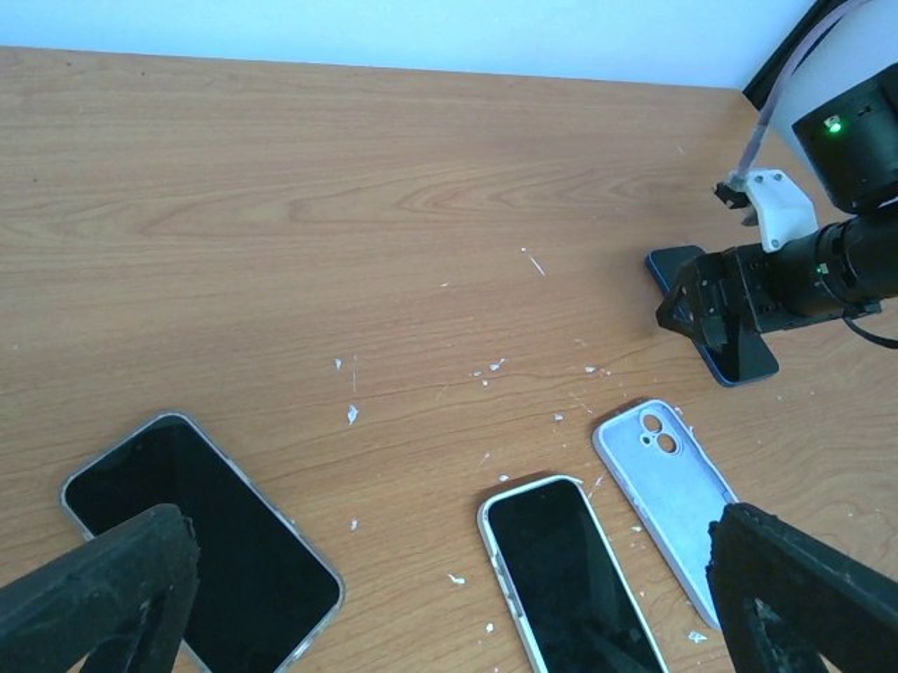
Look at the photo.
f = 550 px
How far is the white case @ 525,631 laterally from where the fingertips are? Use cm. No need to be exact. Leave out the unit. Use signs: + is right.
+4
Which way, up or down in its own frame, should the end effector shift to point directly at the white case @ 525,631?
down
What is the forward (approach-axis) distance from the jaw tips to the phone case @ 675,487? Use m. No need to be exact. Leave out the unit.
0.24
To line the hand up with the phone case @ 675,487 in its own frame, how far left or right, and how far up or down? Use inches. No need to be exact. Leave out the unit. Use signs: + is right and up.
+6, -8
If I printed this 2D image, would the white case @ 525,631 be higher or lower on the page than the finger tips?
lower
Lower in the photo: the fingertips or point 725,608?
point 725,608
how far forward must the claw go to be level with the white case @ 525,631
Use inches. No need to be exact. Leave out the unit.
5
